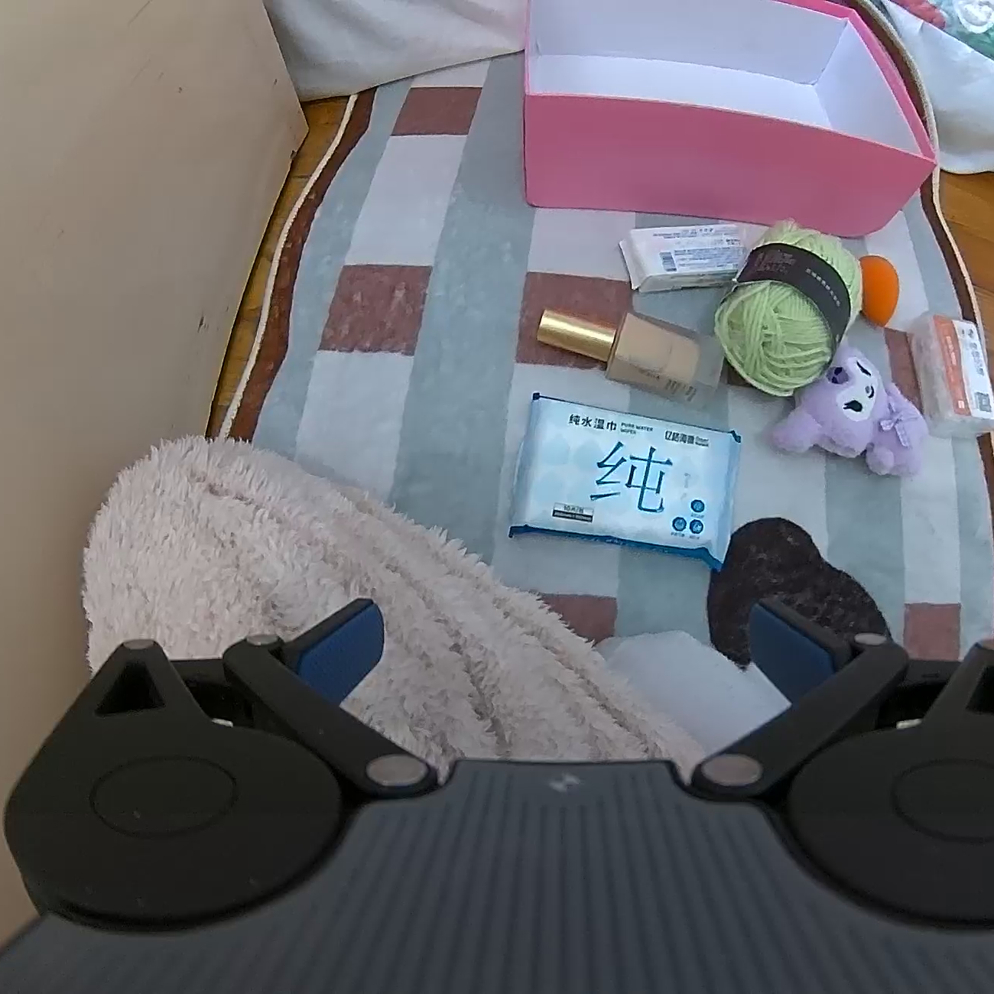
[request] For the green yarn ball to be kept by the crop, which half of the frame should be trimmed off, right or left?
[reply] left
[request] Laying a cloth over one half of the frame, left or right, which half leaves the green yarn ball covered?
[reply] right
